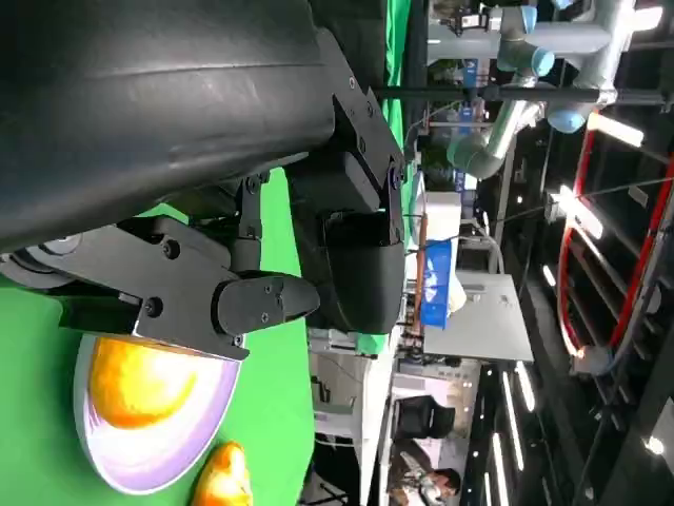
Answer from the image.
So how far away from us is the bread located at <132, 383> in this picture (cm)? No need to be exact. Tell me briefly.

The bread located at <132, 383> has a depth from the camera of 22 cm.

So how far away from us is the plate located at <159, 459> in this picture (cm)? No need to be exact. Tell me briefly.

The plate located at <159, 459> has a depth from the camera of 32 cm.

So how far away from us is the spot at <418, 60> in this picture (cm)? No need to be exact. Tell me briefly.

The spot at <418, 60> has a depth from the camera of 102 cm.

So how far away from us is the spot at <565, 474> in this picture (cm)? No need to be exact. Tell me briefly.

The spot at <565, 474> has a depth from the camera of 427 cm.

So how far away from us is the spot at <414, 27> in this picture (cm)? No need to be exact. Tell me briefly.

The spot at <414, 27> has a depth from the camera of 99 cm.

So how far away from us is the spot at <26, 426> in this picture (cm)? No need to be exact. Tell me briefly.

The spot at <26, 426> has a depth from the camera of 22 cm.

